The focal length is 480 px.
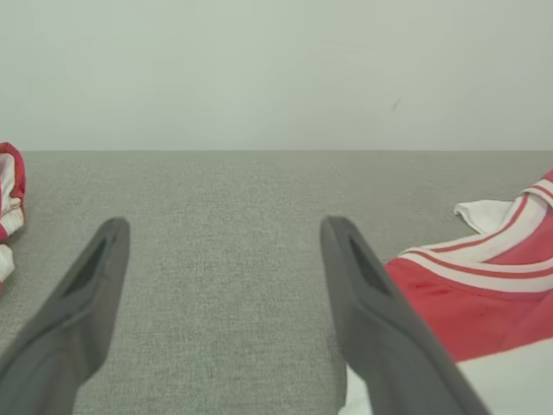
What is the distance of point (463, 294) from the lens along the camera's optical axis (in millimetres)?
271

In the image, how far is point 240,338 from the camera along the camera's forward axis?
243mm

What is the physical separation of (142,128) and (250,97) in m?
0.146

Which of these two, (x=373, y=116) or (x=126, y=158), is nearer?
(x=126, y=158)

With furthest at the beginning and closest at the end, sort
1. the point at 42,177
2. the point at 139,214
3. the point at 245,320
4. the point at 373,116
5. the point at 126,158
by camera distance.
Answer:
the point at 373,116, the point at 126,158, the point at 42,177, the point at 139,214, the point at 245,320

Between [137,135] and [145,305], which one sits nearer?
[145,305]

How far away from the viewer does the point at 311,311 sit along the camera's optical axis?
0.862 ft

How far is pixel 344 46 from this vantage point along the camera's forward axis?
1.967 ft

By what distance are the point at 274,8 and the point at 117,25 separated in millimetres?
186

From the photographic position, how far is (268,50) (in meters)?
0.588

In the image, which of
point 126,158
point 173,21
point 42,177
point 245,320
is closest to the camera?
point 245,320

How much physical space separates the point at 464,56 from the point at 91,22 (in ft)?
1.518

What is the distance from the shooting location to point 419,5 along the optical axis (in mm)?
592

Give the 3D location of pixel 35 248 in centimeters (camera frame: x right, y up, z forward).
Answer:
(-15.7, -2.7, 29.4)

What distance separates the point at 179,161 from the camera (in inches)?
17.07

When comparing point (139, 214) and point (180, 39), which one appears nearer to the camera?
point (139, 214)

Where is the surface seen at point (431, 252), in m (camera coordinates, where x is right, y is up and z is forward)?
(0.092, -0.027, 0.296)

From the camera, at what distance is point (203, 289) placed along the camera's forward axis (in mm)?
271

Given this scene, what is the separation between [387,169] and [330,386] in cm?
25.7

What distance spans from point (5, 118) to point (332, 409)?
0.549 m

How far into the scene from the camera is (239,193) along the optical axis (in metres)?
0.372

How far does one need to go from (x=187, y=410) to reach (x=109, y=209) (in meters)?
0.182

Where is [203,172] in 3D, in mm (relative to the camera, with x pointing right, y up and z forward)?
(-63, 31, 408)
